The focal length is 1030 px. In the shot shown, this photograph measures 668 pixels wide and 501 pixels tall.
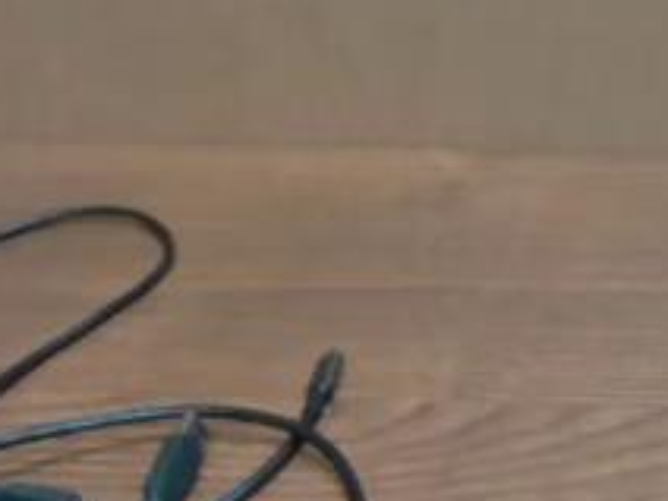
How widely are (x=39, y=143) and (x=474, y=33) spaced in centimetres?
27.5

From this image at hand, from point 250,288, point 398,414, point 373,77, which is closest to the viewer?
point 398,414

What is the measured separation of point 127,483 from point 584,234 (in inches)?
10.06

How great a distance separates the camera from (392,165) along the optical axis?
61.4 centimetres

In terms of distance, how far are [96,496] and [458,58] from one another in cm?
33.6

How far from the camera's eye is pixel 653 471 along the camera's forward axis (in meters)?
0.351

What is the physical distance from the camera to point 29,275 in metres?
0.531

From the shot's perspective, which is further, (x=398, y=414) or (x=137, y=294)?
(x=137, y=294)

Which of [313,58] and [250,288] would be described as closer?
[250,288]

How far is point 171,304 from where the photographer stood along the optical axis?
49.4cm

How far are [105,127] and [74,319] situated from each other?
0.218 metres

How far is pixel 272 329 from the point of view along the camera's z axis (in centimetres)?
46.6

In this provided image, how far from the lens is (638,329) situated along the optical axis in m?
0.434

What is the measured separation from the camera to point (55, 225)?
1.888ft

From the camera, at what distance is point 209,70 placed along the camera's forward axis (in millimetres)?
643

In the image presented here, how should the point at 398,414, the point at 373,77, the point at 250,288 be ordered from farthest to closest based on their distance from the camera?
the point at 373,77
the point at 250,288
the point at 398,414

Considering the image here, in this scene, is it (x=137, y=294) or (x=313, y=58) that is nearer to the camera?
(x=137, y=294)

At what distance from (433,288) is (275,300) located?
0.072m

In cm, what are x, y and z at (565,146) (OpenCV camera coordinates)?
(14.0, -6.4, 61.1)

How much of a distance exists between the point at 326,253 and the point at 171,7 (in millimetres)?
197

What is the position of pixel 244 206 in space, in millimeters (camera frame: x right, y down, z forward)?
(-45, -23, 582)

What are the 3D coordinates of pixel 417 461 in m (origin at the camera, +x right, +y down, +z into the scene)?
(0.031, 0.077, 0.374)

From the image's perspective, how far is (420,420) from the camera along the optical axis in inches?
15.56
